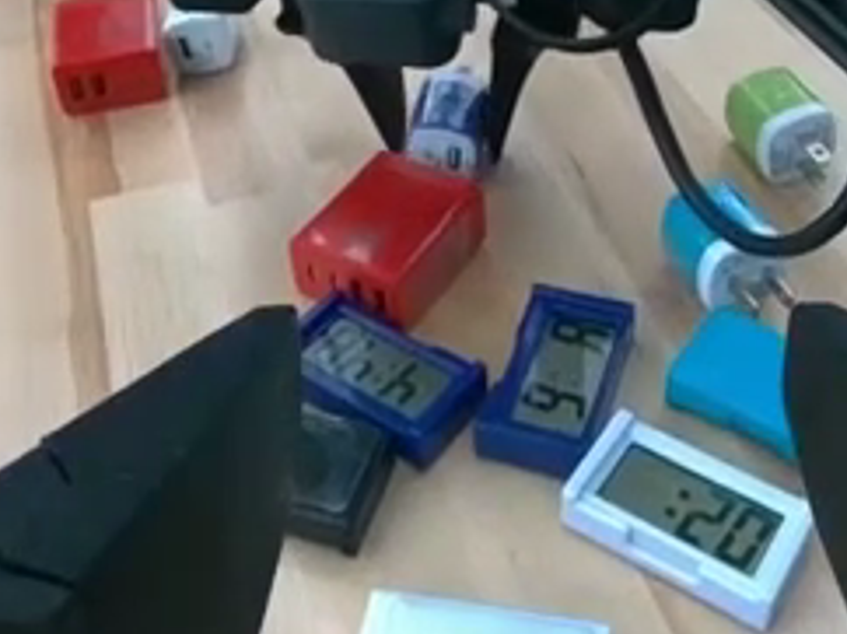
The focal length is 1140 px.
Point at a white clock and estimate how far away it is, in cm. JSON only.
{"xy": [680, 523], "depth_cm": 30.6}
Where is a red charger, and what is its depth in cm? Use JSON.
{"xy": [386, 236], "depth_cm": 37.9}
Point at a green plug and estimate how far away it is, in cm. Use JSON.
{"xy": [775, 127], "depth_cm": 41.7}
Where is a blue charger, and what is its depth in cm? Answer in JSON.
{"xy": [442, 120], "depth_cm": 44.1}
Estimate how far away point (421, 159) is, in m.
0.439
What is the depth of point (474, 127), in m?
0.442
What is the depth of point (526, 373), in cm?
35.0
